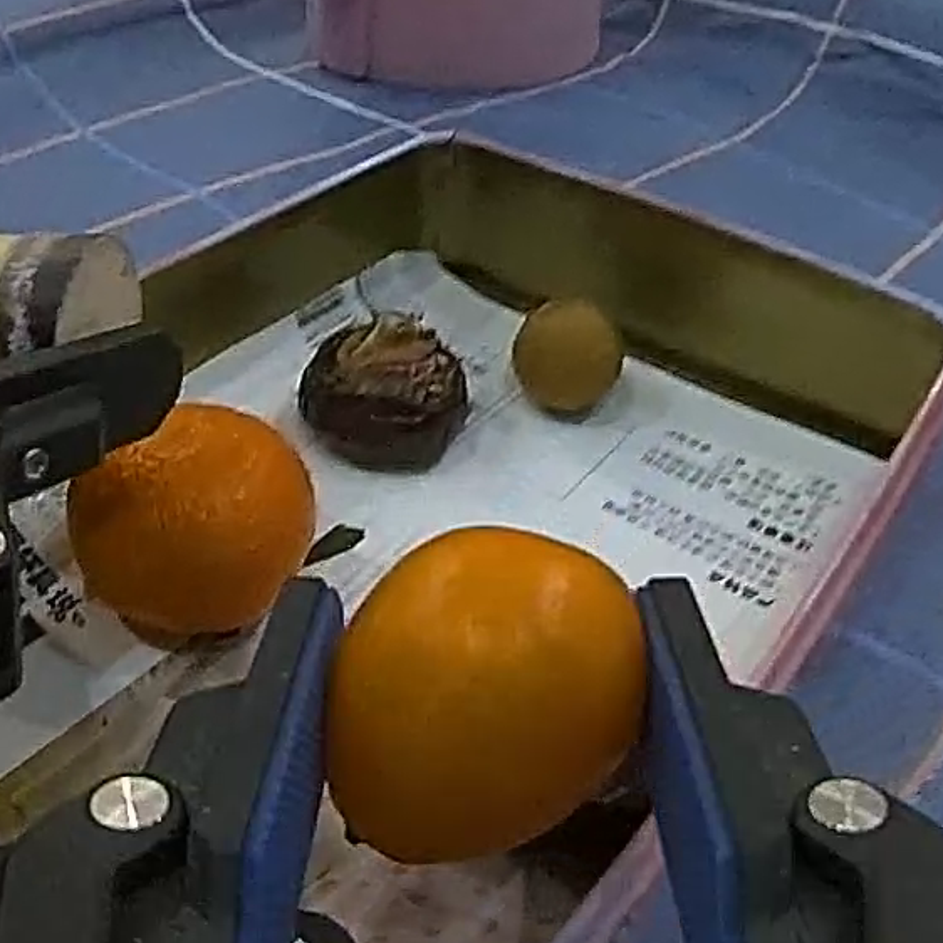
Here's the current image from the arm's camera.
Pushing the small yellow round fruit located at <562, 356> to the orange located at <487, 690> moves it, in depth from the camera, closer
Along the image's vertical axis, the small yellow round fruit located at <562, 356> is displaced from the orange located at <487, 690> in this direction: up.
